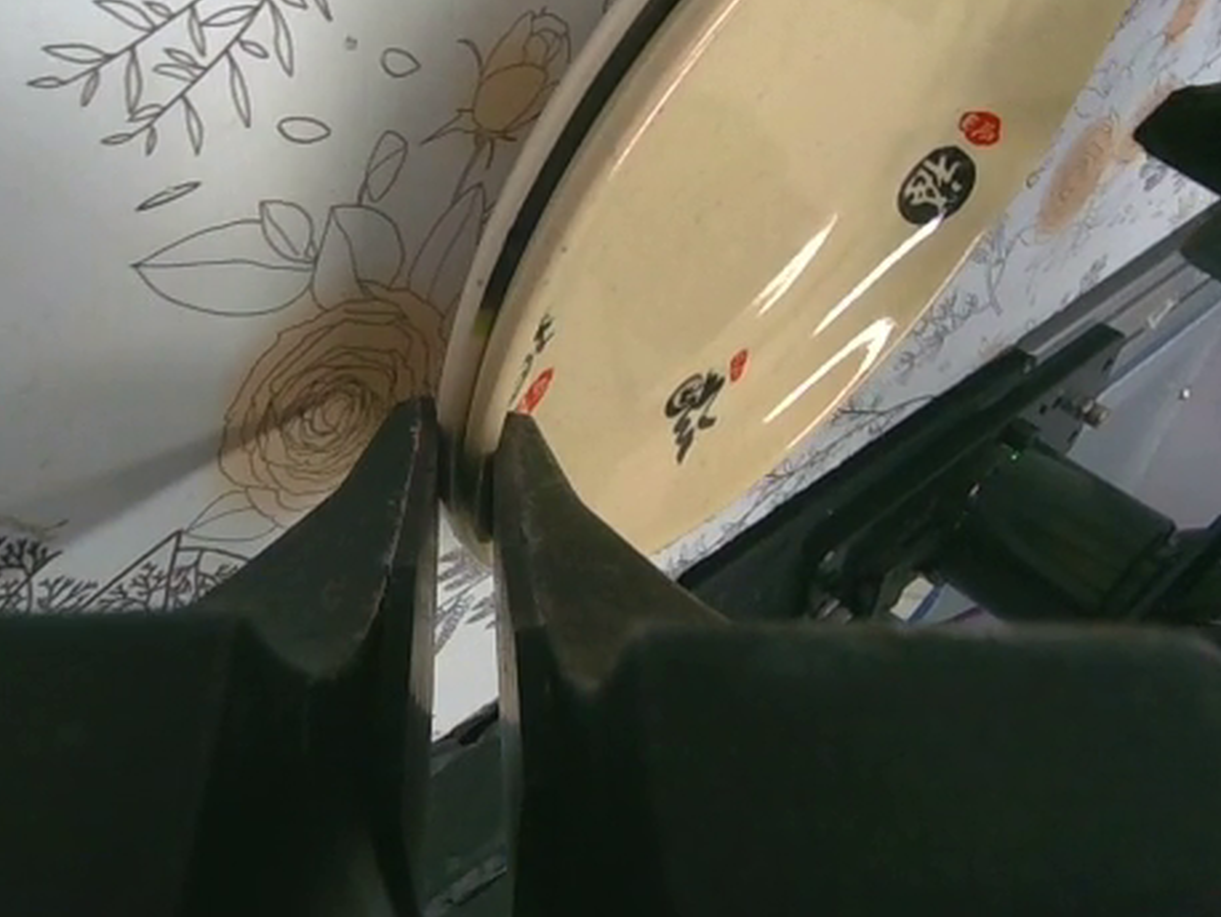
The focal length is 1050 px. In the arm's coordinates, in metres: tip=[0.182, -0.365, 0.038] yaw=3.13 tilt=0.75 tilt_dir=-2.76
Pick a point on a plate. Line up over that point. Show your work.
Plate: pixel (817, 169)
Spot straight below the gripper: (384, 370)
Gap right in the image ≈ 0.089 m
Gap up in the image ≈ 0.011 m
Image right, in the arm's axes = (cos(yaw), sin(yaw)) = (cos(3.13), sin(3.13)) = (-1.000, 0.012)
Image up, in the arm's axes = (-sin(yaw), cos(yaw)) = (-0.012, -1.000)
Move = gap right × image right + gap up × image up = 0.089 × (-1.000, 0.012) + 0.011 × (-0.012, -1.000) = (-0.089, -0.010) m
New position = tip + move = (0.182, -0.365) + (-0.089, -0.010) = (0.093, -0.375) m
Distance to move = √((-0.089)² + (-0.010)²) = 0.090 m
Lined up already (within 0.02 m)? 0.090 ≥ 0.02, so no
